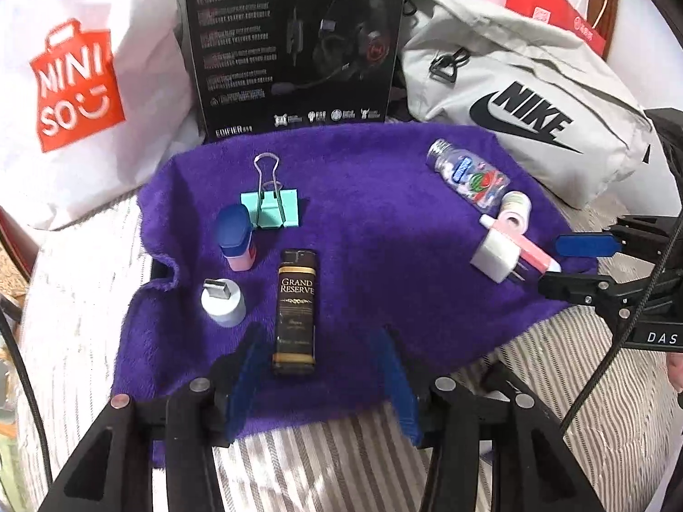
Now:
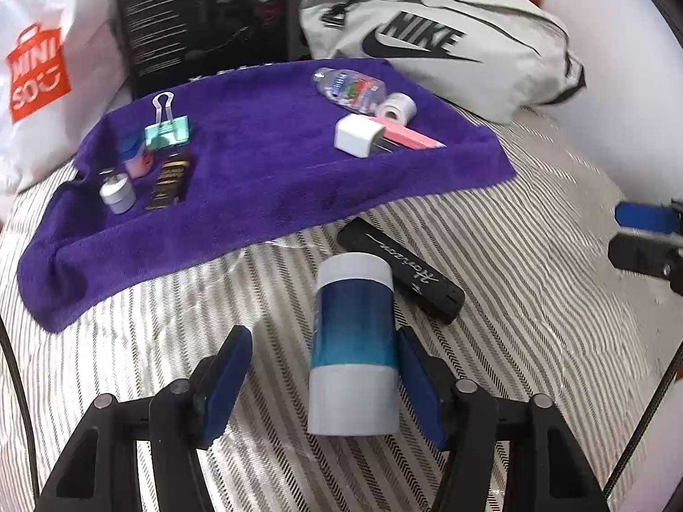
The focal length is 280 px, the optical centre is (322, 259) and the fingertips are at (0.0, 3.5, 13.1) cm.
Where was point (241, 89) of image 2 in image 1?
[348, 150]
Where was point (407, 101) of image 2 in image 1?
[527, 204]
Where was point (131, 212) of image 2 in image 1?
[245, 330]
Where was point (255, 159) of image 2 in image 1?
[392, 273]
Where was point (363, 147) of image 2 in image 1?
[502, 274]
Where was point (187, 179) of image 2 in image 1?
[316, 294]
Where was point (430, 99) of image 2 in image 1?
[540, 198]
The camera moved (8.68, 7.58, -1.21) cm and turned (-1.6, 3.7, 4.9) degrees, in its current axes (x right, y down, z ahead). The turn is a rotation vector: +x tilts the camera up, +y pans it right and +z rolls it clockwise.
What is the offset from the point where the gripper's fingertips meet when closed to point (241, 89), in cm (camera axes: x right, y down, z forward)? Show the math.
Same point in image 1: (348, 150)
Lens distortion: too large to triangulate
Estimated depth ≈ 25.3 cm
Right of the camera ≈ -8.7 cm
Down from the camera ≈ -18.3 cm
From the fingertips = (right, down, depth) - fingertips = (-8.7, -18.3, 25.3) - (0.0, 3.5, 13.1) = (-8.7, -21.8, 12.2) cm
Between the fingers? no
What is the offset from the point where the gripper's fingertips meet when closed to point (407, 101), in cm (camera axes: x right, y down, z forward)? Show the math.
Same point in image 1: (527, 204)
Lens distortion: too large to triangulate
Estimated depth ≈ 21.8 cm
Right of the camera ≈ 7.8 cm
Down from the camera ≈ -14.4 cm
From the fingertips = (right, down, depth) - fingertips = (7.8, -14.4, 21.8) - (0.0, 3.5, 13.1) = (7.8, -17.9, 8.7) cm
Between the fingers? no
